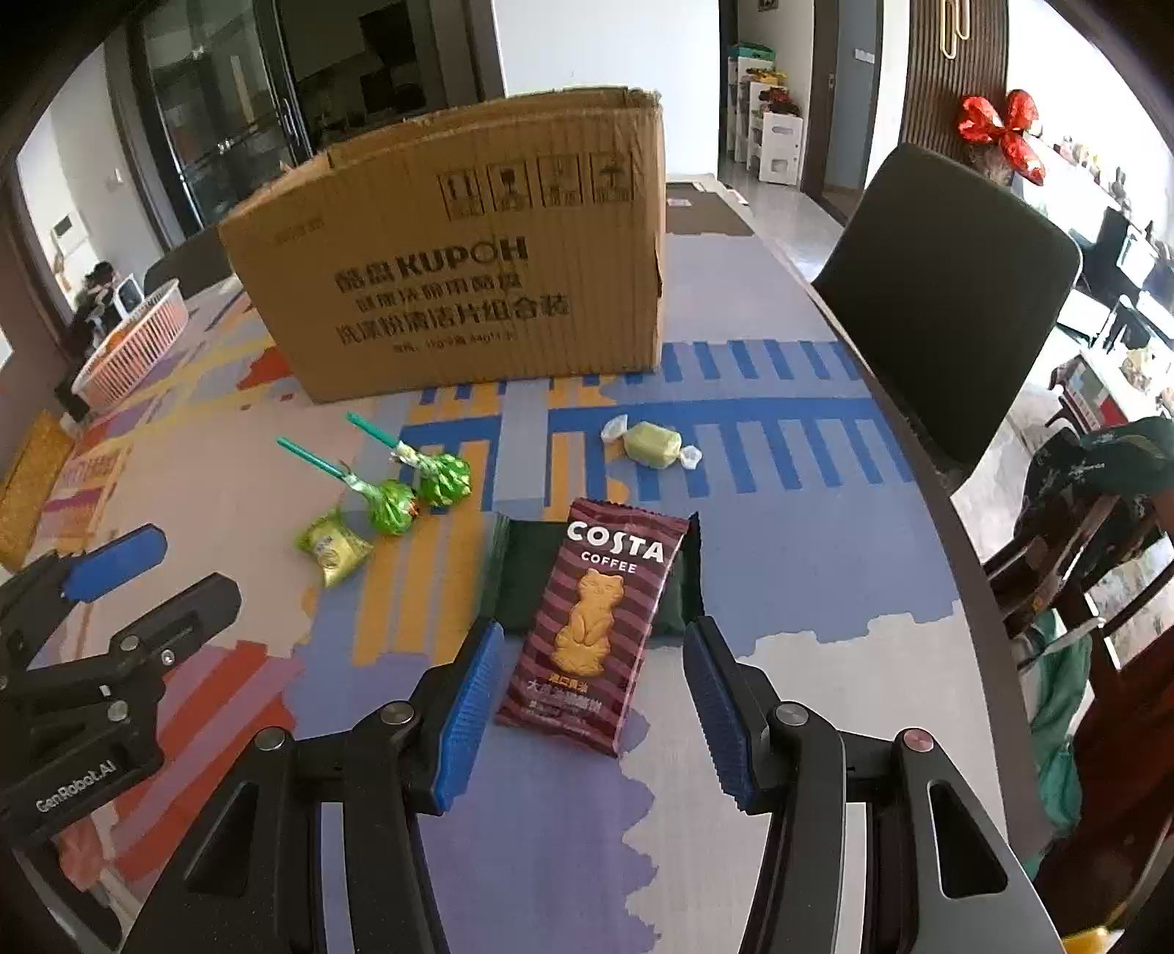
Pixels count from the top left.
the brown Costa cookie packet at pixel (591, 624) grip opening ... 4 cm
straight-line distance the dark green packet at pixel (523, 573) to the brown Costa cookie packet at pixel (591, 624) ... 4 cm
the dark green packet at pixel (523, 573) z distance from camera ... 18 cm
